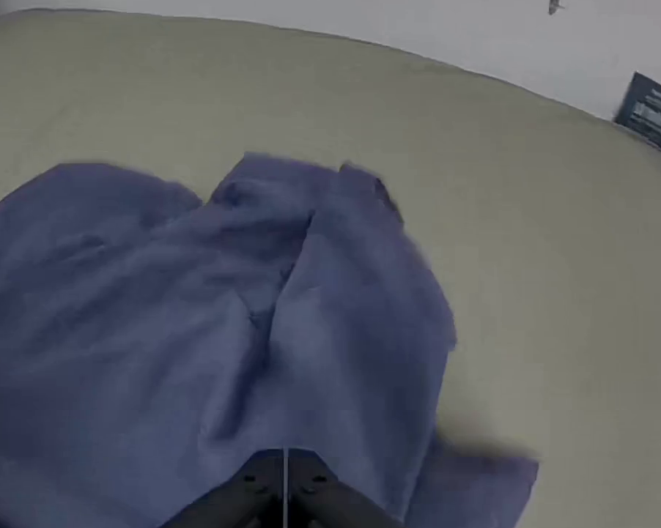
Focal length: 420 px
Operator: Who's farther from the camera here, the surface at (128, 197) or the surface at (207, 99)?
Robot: The surface at (207, 99)
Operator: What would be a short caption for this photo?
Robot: Gripper above crumpled fabric
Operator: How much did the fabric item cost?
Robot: Can't tell from the photo
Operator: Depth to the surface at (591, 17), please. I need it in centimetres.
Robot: 64 cm
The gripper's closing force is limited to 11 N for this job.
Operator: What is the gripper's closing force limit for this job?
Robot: The closing force limit is 11 N.
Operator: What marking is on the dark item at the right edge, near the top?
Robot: Pale, unreadable print
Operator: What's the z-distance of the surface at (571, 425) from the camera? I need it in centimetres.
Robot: 26 cm
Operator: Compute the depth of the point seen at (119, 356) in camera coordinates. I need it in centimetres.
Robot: 23 cm
